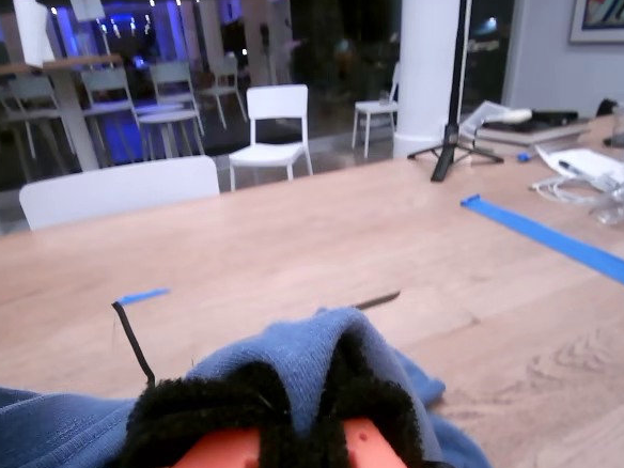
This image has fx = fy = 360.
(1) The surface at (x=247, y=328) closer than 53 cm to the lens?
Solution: Yes.
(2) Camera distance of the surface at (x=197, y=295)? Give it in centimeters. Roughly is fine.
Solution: About 46 cm.
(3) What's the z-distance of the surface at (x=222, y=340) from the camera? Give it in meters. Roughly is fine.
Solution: About 0.38 m.
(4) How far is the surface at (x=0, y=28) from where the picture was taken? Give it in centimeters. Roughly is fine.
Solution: About 194 cm.
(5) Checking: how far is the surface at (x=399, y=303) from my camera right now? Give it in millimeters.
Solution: About 422 mm.
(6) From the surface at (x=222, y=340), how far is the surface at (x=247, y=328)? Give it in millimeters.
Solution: About 30 mm.
